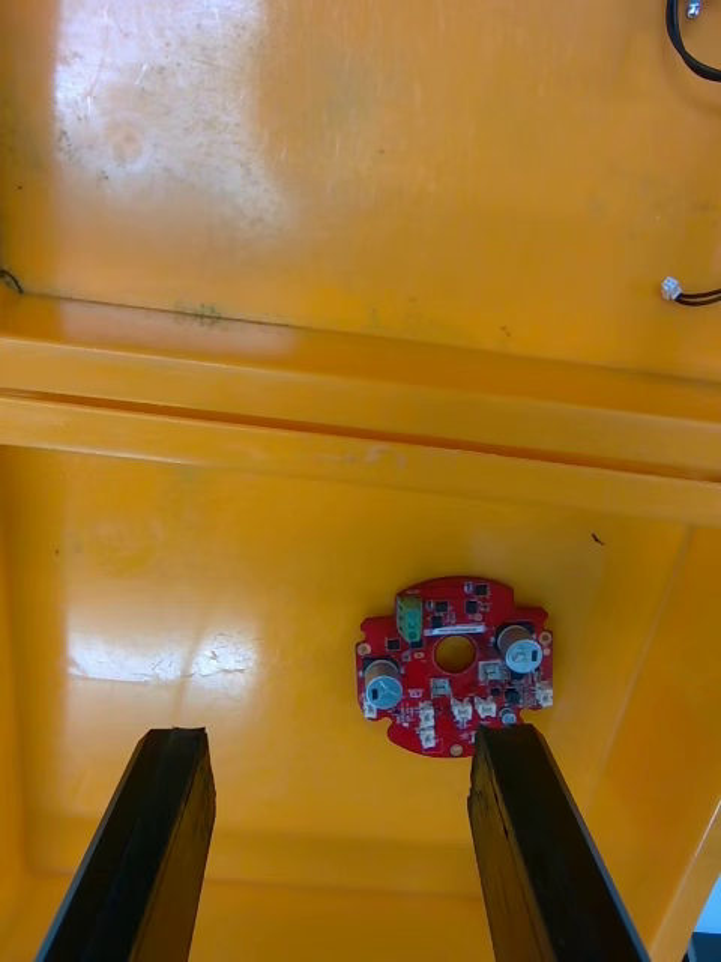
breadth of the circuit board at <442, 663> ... 0.091 meters.
